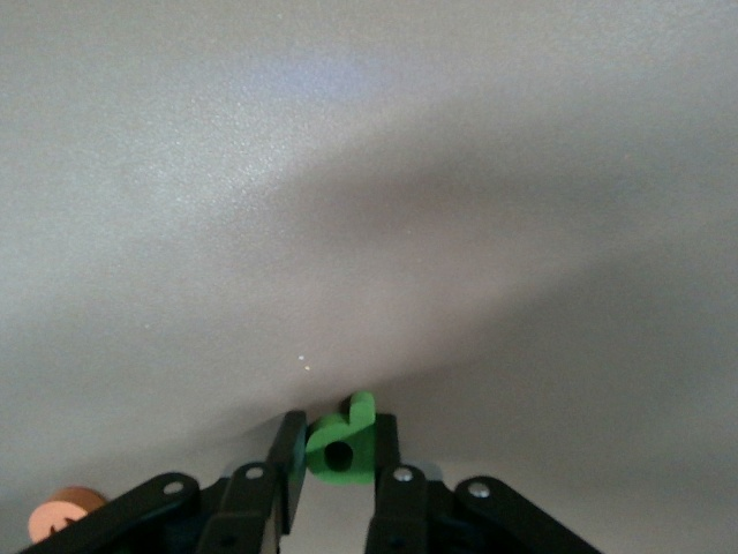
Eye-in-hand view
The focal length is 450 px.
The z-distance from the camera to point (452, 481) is 162 mm.
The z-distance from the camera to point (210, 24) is 130 mm.
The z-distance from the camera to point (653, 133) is 133 mm.
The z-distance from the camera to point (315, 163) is 138 mm.
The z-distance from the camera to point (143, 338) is 152 mm.
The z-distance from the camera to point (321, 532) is 168 mm.
